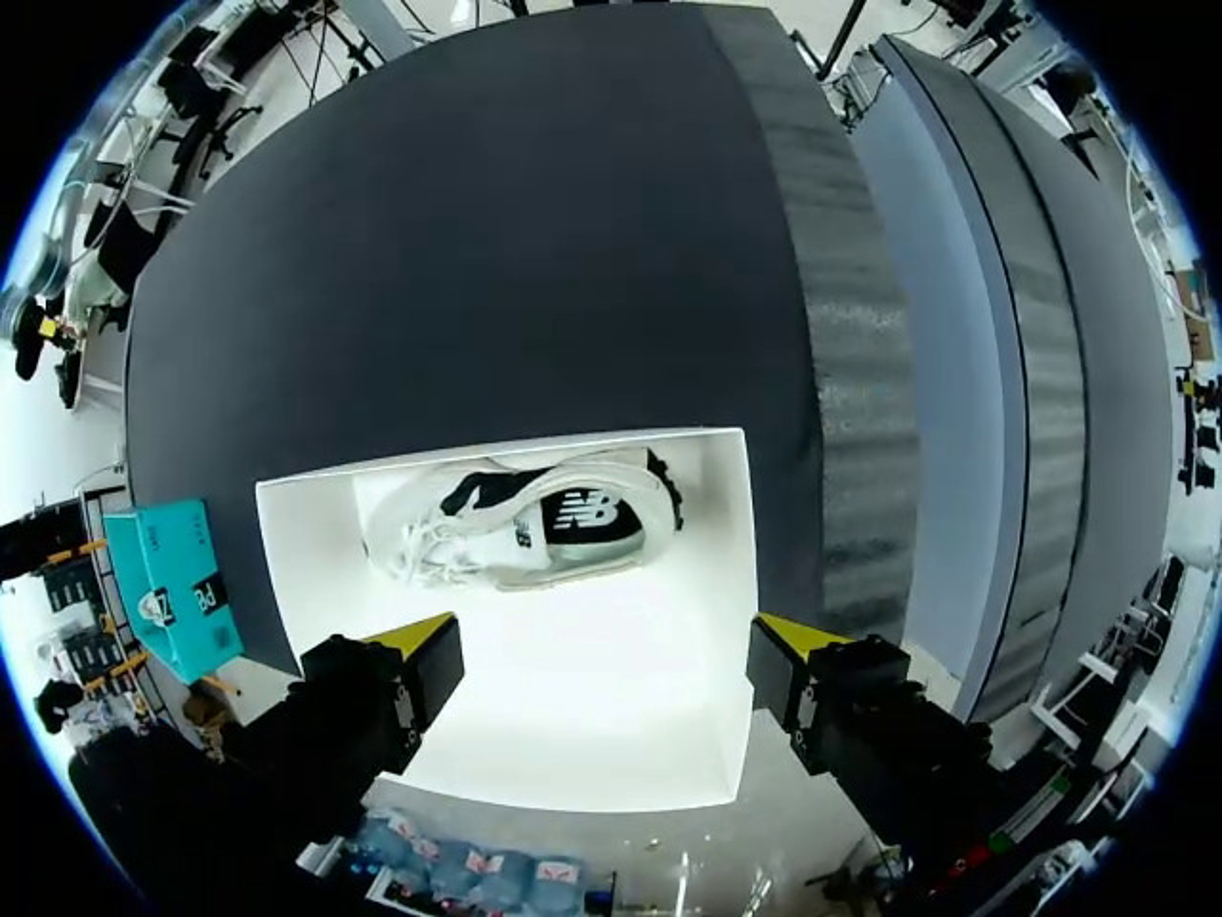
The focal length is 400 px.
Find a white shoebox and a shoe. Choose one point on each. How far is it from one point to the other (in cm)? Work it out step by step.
White shoebox: pixel (600, 698), depth ≈ 38.0 cm
Shoe: pixel (596, 514), depth ≈ 32.0 cm
Difference in the image plane ≈ 20.7 cm
Depth difference = 38.0 − 32.0 = 6.0 cm
Total distance = √(difference in the image plane² + depth difference²) = √(20.7² + 6.0²) = 21.6 cm
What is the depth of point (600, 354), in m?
0.349
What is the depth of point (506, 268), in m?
0.347
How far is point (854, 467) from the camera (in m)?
0.340
